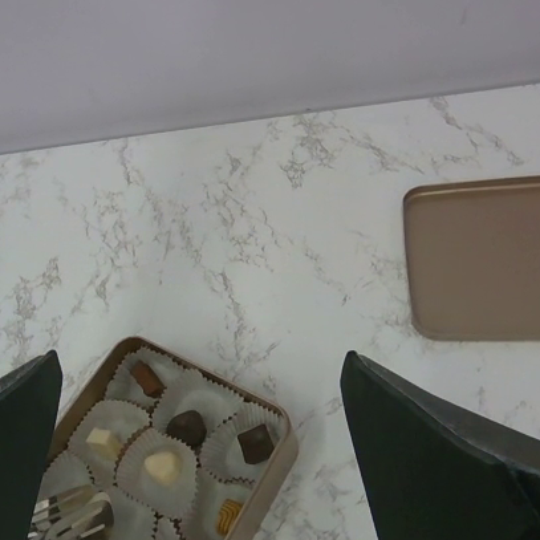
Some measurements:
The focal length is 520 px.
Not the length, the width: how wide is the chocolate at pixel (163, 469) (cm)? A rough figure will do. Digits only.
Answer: 3
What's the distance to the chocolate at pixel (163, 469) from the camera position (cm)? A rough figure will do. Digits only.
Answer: 45
